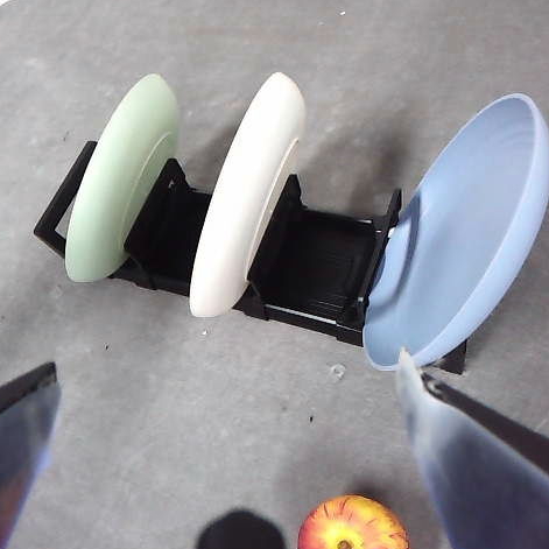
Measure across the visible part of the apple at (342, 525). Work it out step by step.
Actual span ≈ 6.2 cm
Edge pixels: (302, 525), (402, 525)
Apparent span = 402 − 302 = 100 px
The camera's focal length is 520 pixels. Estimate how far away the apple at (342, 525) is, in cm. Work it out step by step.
Distance = focal length × actual span ÷ apparent span = 520 × 6.2 ÷ 100 = 32.2 cm
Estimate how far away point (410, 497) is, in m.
0.378
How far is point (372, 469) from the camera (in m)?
0.394
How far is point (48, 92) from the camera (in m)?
0.748
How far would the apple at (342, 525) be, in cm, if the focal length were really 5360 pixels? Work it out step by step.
Distance = focal length × actual span ÷ apparent span = 5360 × 6.2 ÷ 100 = 332.3 cm
